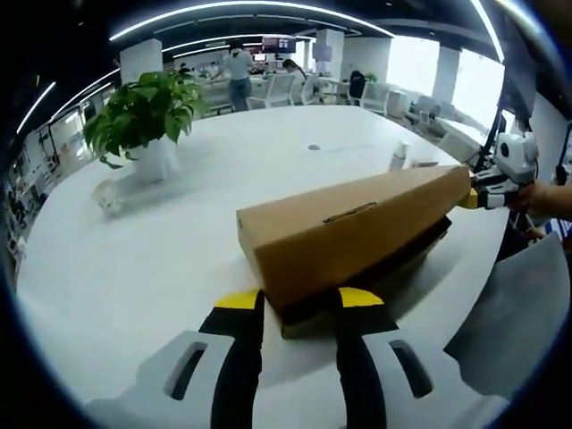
Tell me the distance from the viewpoint to the point at [226, 283].
about 25.2 centimetres
Tell me the distance between the camera and the point at [152, 114].
about 29.5 centimetres
Please tell me the depth of the point at [291, 115] as seen from the camera.
about 84.8 centimetres
camera to the point at [252, 94] distance pls
about 240.2 centimetres
